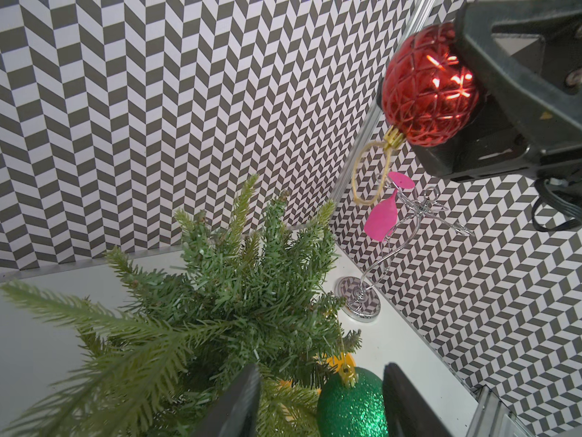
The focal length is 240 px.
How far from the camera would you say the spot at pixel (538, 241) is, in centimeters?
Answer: 51.8
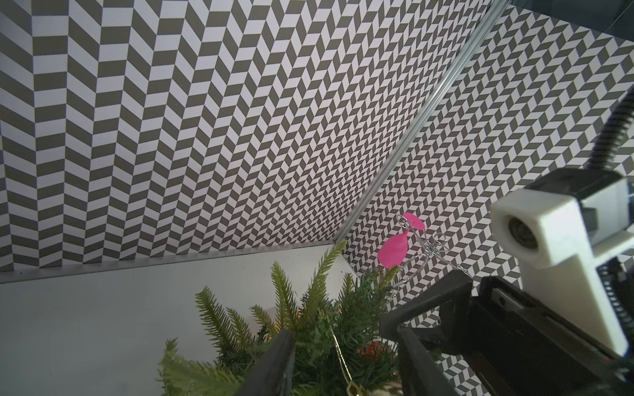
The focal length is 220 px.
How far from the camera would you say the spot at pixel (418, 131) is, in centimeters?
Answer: 76.0
